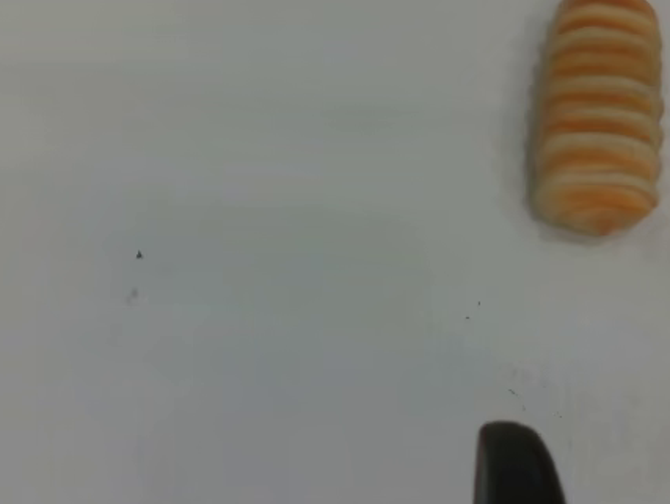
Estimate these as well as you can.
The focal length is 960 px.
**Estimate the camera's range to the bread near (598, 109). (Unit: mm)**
490

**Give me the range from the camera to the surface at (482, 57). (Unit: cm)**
55

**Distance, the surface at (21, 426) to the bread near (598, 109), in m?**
0.32

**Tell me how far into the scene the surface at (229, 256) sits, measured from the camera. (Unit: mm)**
482

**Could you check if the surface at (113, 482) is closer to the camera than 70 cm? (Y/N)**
Y

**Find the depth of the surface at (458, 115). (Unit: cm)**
53

